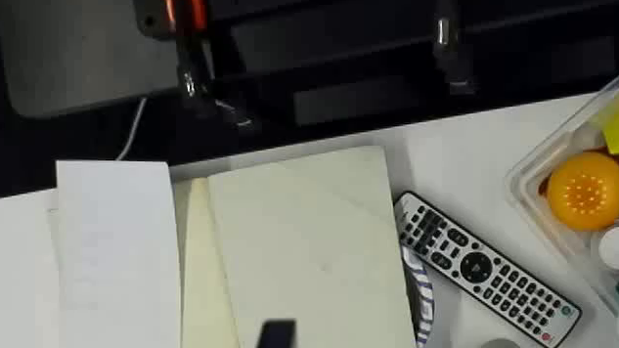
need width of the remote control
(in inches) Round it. Somewhere near 2 in.
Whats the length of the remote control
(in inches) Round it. About 8 in, I think.
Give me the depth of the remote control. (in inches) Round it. Around 27 in.
